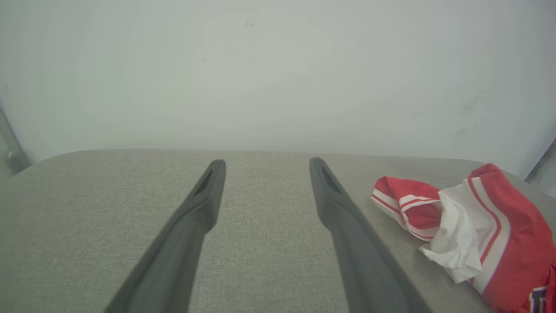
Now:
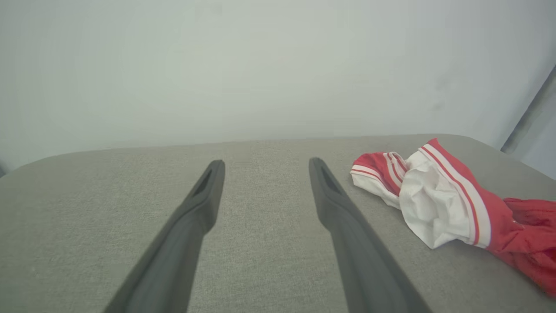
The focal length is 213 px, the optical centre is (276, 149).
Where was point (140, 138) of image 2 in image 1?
[161, 140]
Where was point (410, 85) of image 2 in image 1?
[432, 108]
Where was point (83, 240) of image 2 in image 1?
[105, 236]
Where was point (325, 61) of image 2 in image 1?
[348, 79]
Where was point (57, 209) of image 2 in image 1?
[82, 203]
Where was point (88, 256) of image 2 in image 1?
[110, 253]
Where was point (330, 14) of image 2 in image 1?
[357, 35]
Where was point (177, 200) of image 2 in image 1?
hidden
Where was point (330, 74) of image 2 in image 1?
[352, 92]
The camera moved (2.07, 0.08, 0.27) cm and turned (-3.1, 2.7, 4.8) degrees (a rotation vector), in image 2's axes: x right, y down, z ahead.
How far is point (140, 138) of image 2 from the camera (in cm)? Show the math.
In image 1: (161, 140)
Lens distortion: small
Corrected for the turn = (161, 140) rotated by (3.1, -2.7, -4.8) degrees = (147, 138)
Shift in x = 147 - 140 = 7 px, too small to triangulate
Depth ≈ 59.9 cm
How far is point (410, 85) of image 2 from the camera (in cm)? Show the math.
In image 1: (432, 108)
Lens distortion: small
Corrected for the turn = (432, 108) rotated by (3.1, -2.7, -4.8) degrees = (415, 85)
Shift in x = 415 - 410 = 5 px, too small to triangulate
Depth ≈ 68.3 cm
